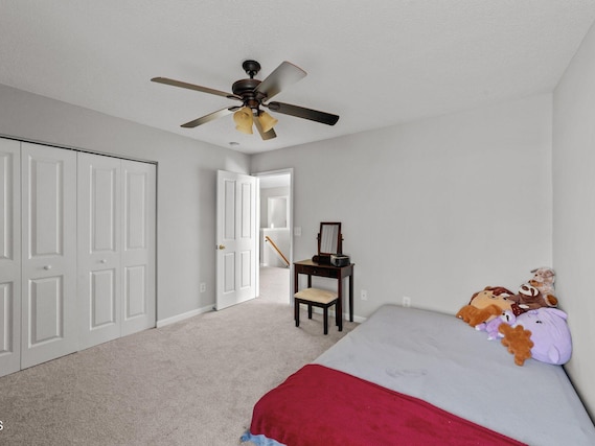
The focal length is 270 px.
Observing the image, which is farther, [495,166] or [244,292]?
[244,292]

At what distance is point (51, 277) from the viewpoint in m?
2.56

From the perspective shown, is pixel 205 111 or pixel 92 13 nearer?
pixel 92 13

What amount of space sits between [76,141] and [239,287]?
2688 millimetres

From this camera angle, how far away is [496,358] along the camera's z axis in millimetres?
1787

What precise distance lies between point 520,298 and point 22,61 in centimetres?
418

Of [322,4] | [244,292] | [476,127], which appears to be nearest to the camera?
[322,4]

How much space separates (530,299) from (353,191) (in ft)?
6.60

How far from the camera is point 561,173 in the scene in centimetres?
198

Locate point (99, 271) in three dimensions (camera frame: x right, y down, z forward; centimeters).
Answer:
(-210, 51, 287)

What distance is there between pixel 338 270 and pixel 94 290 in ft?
8.60

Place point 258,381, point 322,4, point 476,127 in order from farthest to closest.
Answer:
point 476,127 > point 258,381 > point 322,4

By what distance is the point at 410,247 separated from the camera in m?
2.98

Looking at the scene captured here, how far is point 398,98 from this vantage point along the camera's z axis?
2.43 metres

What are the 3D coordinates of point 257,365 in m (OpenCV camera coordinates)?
(-0.36, 1.28, 2.41)

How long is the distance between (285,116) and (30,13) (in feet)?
6.21

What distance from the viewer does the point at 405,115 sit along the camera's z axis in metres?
2.81

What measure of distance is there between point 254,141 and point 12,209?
2.54 meters

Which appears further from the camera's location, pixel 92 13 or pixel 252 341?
pixel 252 341

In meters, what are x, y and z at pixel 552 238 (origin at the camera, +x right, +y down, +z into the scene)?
(2.20, 0.14, 2.24)

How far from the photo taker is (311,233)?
381 centimetres

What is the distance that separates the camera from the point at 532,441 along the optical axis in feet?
3.65

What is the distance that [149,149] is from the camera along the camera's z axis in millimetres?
3217
